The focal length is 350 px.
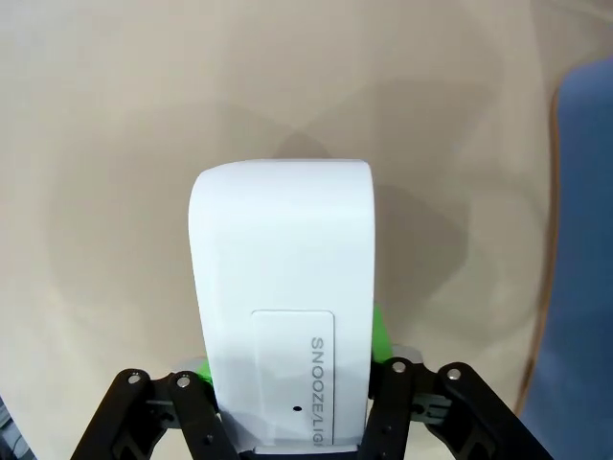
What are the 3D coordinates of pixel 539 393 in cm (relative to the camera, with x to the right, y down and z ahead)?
(13.4, 9.1, 15.3)

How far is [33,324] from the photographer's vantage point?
0.592 ft

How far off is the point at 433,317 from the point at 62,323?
22.0 cm

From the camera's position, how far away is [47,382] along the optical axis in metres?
0.193

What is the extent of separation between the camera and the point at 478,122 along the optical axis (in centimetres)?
14.1

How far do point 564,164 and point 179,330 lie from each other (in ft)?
0.698

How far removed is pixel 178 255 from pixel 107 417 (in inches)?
3.68

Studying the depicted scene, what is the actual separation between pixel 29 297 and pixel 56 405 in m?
0.096

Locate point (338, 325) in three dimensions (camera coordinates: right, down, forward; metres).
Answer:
(0.009, 0.024, 0.091)

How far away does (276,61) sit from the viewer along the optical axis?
138 mm

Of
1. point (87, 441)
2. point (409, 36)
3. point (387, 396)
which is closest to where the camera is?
point (87, 441)

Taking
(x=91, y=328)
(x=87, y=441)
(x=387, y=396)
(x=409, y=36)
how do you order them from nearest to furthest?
(x=87, y=441), (x=387, y=396), (x=409, y=36), (x=91, y=328)

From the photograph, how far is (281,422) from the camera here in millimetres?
100

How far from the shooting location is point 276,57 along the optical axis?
13.7 centimetres

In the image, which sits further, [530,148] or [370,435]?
[530,148]

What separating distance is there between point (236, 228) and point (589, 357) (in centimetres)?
15.7

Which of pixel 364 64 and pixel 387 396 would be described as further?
pixel 364 64

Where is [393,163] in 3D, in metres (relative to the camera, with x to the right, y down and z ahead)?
(0.038, -0.031, 0.147)

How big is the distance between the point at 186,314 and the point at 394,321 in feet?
0.347

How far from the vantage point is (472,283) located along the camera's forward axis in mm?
160

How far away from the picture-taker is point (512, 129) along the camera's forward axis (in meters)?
0.140

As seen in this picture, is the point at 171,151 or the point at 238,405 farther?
the point at 171,151

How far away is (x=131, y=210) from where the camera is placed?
0.516 feet
